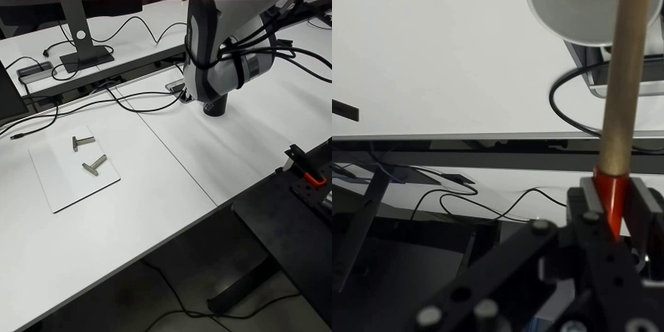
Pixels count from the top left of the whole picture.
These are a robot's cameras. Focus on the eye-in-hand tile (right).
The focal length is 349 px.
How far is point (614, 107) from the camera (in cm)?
15.3
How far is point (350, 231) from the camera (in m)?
1.01
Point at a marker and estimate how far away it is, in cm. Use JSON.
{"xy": [621, 104], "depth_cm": 15.2}
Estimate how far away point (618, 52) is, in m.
0.15
